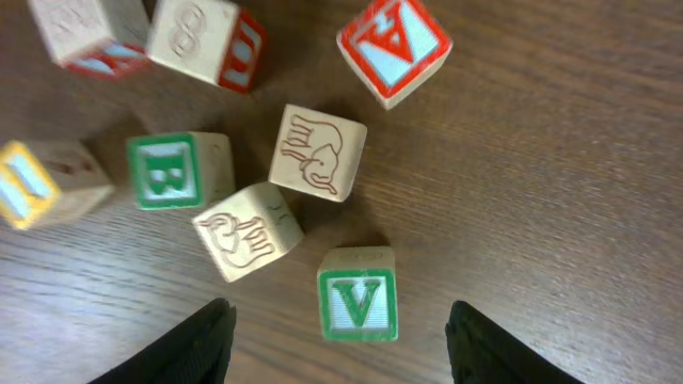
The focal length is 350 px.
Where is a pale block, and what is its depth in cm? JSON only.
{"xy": [321, 139], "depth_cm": 12.9}
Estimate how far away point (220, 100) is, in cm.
16.4
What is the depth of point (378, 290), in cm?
13.3
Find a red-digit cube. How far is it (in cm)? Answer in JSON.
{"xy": [395, 43], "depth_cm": 12.1}
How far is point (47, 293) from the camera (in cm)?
19.1
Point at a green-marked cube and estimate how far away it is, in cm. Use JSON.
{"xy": [356, 278], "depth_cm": 13.3}
